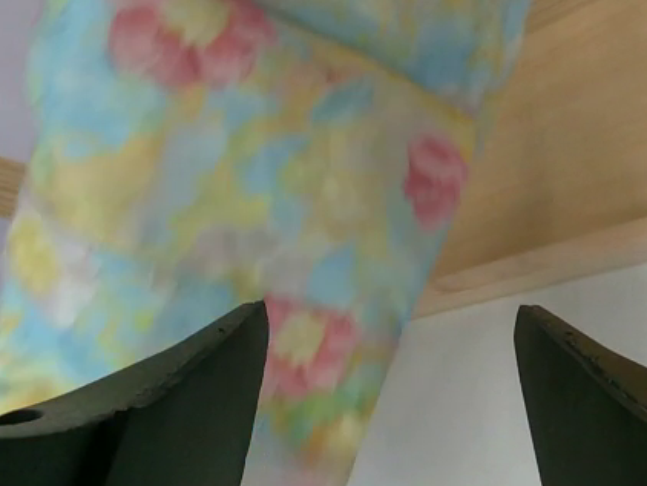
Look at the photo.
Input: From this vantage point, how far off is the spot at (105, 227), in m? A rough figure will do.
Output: 0.22 meters
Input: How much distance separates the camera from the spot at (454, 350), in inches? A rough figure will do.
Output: 19 inches
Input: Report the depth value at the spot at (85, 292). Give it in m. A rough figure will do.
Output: 0.22 meters
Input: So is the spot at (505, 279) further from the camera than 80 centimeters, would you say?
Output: no
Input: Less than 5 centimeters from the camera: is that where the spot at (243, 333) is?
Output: no
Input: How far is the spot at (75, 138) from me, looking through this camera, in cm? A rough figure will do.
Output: 22 centimeters
